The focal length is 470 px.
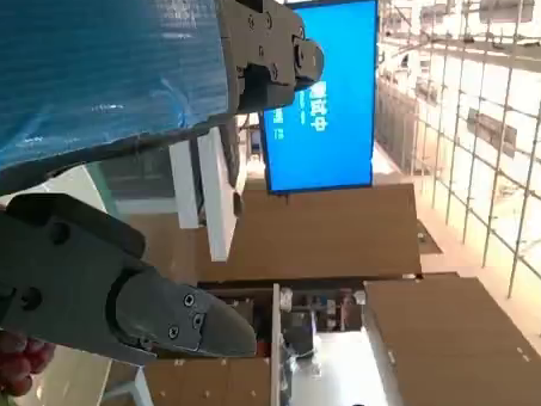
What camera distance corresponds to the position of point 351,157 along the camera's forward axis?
1.523m

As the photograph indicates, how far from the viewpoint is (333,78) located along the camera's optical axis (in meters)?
1.416

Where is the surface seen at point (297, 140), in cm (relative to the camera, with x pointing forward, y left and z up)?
(149.9, -8.4, 19.6)

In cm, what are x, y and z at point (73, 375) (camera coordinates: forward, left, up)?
(40.5, 17.9, -15.6)

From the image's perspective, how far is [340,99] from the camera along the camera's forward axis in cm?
144.2

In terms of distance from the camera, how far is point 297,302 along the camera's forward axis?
134.51 inches

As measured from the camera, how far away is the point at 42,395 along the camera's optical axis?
37.6 centimetres

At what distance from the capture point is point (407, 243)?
3.679m

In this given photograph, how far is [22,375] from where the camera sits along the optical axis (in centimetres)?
28.5

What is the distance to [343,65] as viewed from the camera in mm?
1399

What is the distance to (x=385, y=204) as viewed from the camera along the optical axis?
12.396 ft
